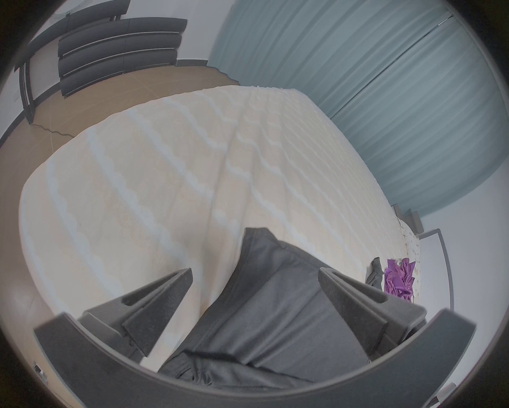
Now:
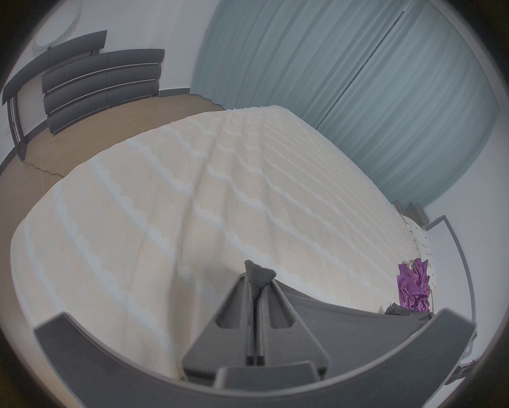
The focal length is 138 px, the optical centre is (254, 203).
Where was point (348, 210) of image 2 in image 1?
[350, 197]
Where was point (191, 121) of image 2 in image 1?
[221, 91]
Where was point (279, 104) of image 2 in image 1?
[297, 88]
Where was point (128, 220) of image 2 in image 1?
[168, 164]
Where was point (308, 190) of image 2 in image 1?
[318, 170]
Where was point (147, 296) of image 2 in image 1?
[182, 230]
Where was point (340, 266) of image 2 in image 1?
[338, 239]
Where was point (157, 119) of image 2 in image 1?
[173, 87]
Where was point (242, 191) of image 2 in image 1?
[265, 158]
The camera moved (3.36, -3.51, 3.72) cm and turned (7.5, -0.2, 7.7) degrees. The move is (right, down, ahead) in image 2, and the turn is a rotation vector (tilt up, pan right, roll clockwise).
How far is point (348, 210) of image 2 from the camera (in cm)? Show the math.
In image 1: (350, 197)
Lens distortion: too large to triangulate
Depth by eye ≈ 38.9 cm
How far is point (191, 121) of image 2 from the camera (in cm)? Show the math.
In image 1: (221, 91)
Lens distortion: too large to triangulate
Depth by eye ≈ 28.7 cm
